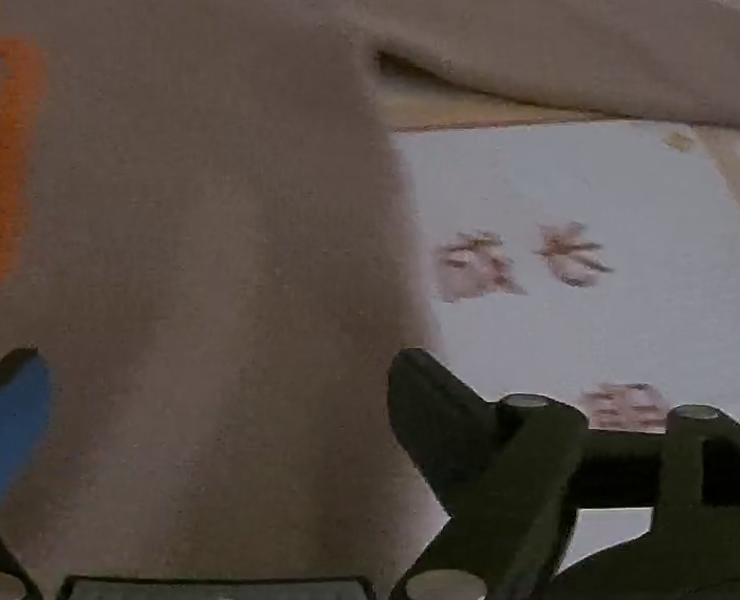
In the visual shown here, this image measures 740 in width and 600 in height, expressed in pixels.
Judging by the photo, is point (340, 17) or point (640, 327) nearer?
point (640, 327)

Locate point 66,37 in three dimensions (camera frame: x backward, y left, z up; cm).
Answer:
(-27.8, 11.8, 10.2)

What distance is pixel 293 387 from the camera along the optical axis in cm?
21.1

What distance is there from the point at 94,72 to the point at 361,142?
103 millimetres

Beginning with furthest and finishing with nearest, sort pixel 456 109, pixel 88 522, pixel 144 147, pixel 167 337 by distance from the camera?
1. pixel 456 109
2. pixel 144 147
3. pixel 167 337
4. pixel 88 522

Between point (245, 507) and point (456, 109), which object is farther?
point (456, 109)

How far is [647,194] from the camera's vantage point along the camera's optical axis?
290mm

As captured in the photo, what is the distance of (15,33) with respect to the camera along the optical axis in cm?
27.5

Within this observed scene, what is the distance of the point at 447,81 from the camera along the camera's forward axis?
0.307 meters

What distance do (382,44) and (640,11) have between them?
0.152 metres

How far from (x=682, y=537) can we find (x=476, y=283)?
18.7cm

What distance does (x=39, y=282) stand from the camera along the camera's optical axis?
216 millimetres

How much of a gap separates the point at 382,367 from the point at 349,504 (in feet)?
0.135

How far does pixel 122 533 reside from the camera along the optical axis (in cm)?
17.9

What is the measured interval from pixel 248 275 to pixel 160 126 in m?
0.069

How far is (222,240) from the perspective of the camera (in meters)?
0.234

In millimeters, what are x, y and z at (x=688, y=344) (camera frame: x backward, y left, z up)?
(-253, -109, -18)

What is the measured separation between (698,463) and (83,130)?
229 millimetres

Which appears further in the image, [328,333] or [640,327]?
[640,327]

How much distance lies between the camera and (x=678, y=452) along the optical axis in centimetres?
8.7

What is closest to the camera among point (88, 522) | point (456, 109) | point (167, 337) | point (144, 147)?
point (88, 522)

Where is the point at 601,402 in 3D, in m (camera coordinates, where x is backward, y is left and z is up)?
(-0.235, -0.072, -0.033)

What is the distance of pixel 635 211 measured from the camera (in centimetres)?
28.5
